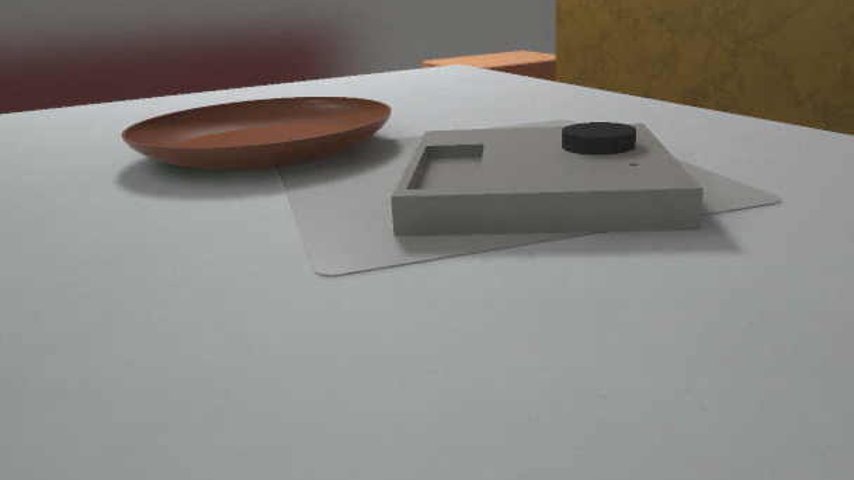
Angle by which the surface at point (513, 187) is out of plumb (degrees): 89
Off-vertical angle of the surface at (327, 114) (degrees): 58
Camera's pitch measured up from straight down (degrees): 70
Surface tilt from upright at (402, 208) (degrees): 0
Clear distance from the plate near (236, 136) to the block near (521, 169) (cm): 5.0
